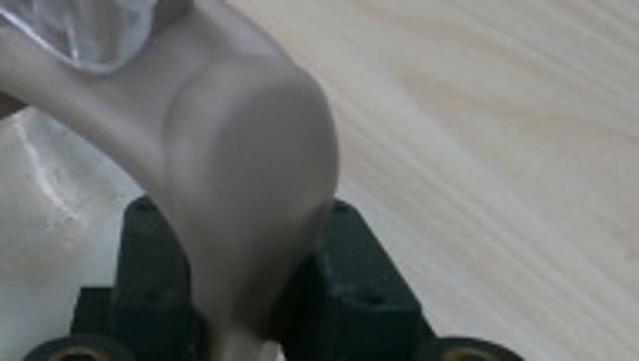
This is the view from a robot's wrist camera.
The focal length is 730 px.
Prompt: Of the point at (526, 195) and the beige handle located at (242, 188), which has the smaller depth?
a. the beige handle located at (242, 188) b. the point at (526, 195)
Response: a

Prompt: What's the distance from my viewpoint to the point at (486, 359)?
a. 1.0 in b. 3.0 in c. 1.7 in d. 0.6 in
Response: b

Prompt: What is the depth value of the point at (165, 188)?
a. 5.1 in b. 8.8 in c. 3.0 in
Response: c

